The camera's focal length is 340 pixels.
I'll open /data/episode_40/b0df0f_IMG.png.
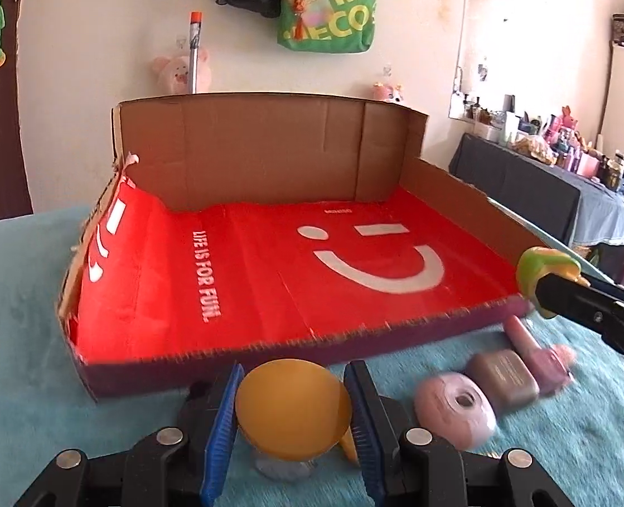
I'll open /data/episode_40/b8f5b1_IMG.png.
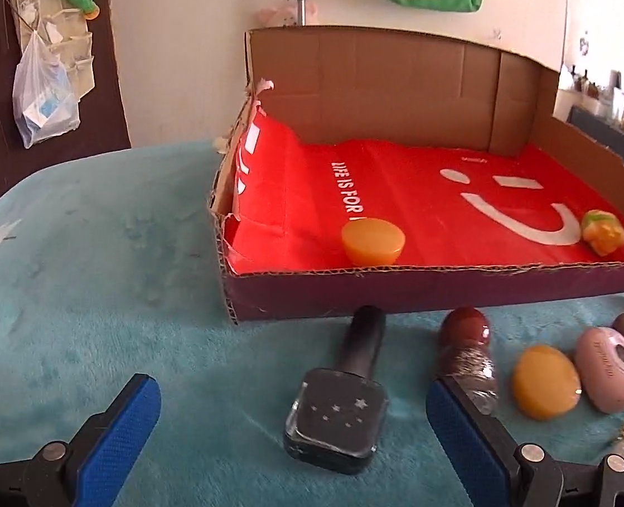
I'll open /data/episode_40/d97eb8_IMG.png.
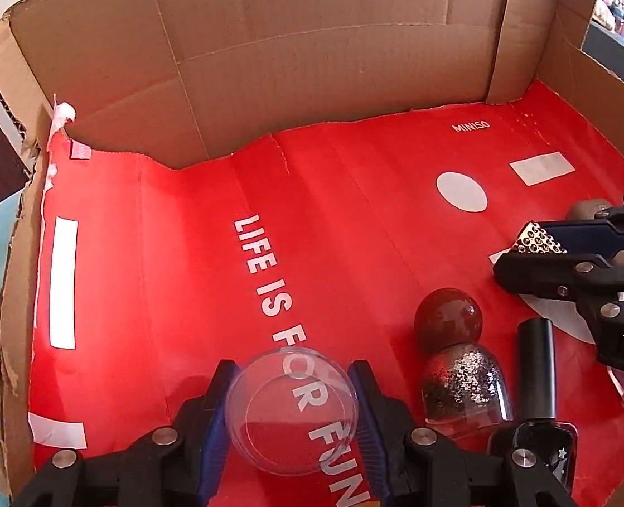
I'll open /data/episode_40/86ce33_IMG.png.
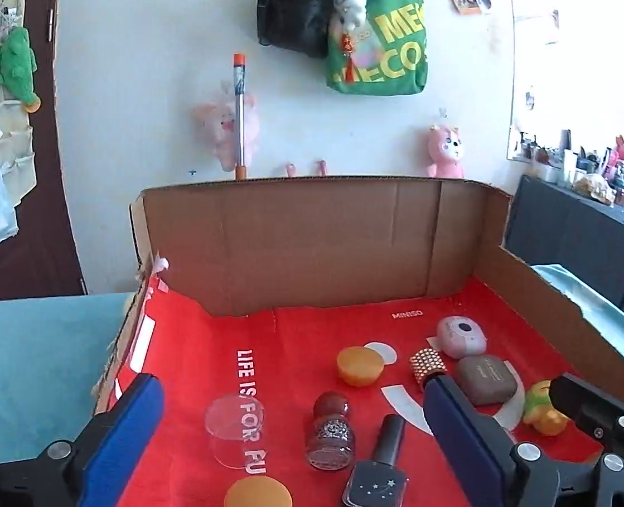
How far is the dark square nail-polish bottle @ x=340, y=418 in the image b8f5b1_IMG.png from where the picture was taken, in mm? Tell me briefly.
Approximately 111 millimetres.
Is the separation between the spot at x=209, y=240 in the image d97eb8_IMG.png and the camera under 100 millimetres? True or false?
false
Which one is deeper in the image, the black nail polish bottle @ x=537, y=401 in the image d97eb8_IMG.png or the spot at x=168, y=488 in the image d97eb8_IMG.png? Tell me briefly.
The more distant is the black nail polish bottle @ x=537, y=401 in the image d97eb8_IMG.png.
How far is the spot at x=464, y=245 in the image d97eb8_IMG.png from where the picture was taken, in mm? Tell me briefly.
156 millimetres or so.
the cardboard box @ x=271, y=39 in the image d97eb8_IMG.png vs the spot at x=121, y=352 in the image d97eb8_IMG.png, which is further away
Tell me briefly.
Probably the cardboard box @ x=271, y=39 in the image d97eb8_IMG.png.
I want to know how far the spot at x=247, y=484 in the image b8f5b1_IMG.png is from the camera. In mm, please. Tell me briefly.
Estimated at 104 millimetres.
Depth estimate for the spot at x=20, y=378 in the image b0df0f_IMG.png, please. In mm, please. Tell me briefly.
Around 152 millimetres.
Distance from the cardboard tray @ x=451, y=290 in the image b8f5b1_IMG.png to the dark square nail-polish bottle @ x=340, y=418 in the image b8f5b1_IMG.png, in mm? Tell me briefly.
I get 85 millimetres.
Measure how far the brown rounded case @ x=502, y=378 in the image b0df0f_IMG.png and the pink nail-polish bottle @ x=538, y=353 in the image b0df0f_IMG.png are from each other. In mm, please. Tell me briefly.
Close to 52 millimetres.
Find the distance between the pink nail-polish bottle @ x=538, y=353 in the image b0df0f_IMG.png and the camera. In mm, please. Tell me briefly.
It's 210 millimetres away.
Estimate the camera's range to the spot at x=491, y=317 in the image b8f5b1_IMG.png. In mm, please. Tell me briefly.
About 174 millimetres from the camera.
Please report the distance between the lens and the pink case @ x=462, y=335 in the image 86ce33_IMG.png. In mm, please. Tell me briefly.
It's about 280 millimetres away.
